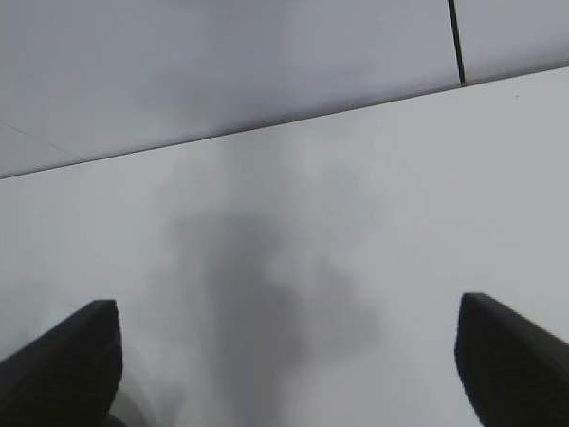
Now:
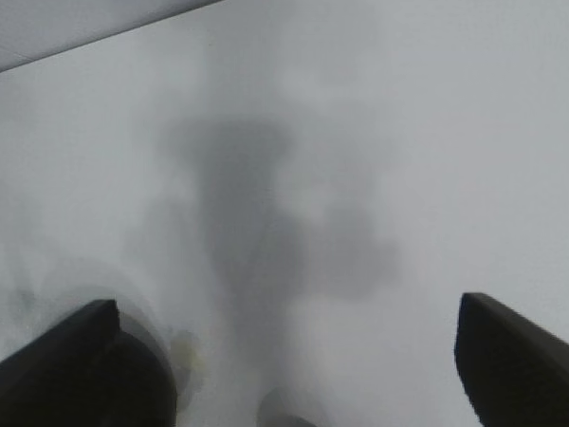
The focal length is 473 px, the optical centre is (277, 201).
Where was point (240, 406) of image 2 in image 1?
out of view
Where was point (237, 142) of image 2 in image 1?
[245, 252]
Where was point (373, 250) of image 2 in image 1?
[363, 361]
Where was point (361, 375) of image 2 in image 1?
out of view
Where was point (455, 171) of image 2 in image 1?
[437, 293]
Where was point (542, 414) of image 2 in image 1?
on the gripper
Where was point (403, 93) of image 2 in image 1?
[393, 221]
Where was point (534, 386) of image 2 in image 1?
on the gripper
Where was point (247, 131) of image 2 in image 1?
[256, 242]
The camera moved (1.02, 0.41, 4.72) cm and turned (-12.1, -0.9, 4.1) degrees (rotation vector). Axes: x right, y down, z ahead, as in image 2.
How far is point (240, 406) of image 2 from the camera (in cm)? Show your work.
Match in image 1: out of view, so can't triangulate
Depth by eye: about 33.8 cm
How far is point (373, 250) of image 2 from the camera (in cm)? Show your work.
Match in image 1: (363, 361)
Lens distortion: small
With the camera's turn undone = (363, 361) rotated by (12.1, 0.9, -4.1) degrees = (374, 250)
Shift in x = 374 - 373 = 1 px, too small to triangulate
Depth by eye: about 32.8 cm
